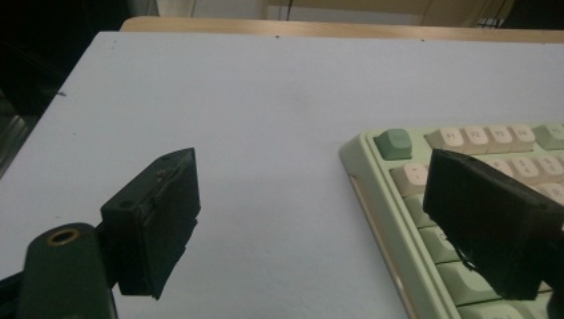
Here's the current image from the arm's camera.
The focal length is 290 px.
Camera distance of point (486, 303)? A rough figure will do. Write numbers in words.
twelve centimetres

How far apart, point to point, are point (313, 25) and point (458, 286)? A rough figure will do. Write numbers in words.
forty-one centimetres

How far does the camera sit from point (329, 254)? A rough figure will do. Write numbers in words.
sixteen centimetres

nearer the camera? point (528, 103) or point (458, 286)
point (458, 286)

